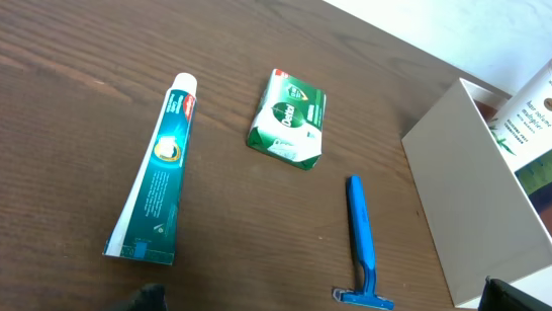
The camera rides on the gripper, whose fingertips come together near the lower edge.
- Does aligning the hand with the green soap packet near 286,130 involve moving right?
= no
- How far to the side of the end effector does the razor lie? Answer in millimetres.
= right: 30
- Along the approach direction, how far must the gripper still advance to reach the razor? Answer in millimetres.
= 91
